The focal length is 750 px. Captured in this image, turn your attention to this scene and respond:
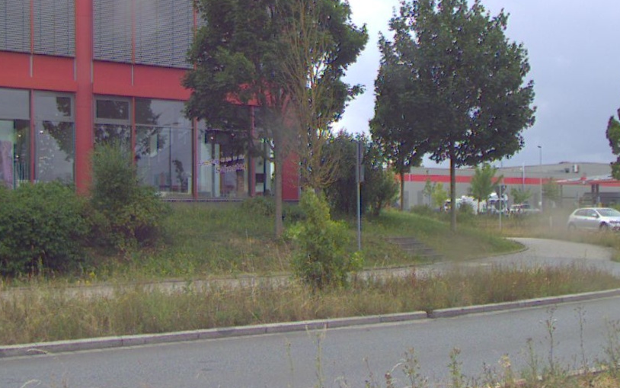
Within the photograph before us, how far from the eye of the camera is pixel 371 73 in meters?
26.6

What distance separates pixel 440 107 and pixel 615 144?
8.84m

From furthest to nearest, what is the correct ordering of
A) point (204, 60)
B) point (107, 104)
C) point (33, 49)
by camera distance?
point (107, 104) > point (33, 49) > point (204, 60)

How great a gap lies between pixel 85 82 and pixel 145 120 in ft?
8.27

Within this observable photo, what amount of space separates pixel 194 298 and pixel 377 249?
36.4 feet

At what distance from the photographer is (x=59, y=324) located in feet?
29.4

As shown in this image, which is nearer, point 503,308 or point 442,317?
point 442,317

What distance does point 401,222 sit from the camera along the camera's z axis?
2546cm

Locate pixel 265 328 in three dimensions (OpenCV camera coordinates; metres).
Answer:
(-0.62, 1.74, 10.16)

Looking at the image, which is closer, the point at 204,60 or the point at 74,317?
the point at 74,317

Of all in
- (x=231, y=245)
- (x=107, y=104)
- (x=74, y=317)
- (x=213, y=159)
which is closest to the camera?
(x=74, y=317)

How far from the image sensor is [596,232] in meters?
29.7

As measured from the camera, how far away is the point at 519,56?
1024 inches

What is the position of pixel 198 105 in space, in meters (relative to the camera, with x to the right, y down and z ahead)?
(-3.06, -2.32, 20.33)

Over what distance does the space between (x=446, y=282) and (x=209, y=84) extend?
961cm

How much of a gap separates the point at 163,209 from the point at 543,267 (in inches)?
359

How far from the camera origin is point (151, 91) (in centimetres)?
2574

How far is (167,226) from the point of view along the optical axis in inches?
787

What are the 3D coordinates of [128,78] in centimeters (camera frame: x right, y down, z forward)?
(-628, -384, 2538)

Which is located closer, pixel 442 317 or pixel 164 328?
pixel 164 328

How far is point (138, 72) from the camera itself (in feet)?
84.1

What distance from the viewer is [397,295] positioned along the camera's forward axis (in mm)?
12523

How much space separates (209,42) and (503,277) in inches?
434
